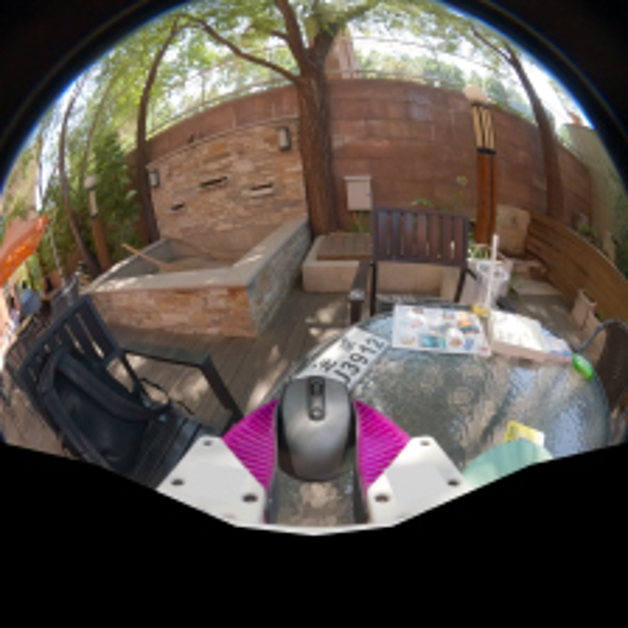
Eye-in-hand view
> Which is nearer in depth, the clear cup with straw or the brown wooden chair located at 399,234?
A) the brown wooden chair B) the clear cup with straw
B) the clear cup with straw
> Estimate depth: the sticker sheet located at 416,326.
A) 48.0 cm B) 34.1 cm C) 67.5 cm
A) 48.0 cm
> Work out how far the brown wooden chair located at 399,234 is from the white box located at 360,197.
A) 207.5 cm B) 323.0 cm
A) 207.5 cm
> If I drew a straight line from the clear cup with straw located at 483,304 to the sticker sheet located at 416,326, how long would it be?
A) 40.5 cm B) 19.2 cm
B) 19.2 cm
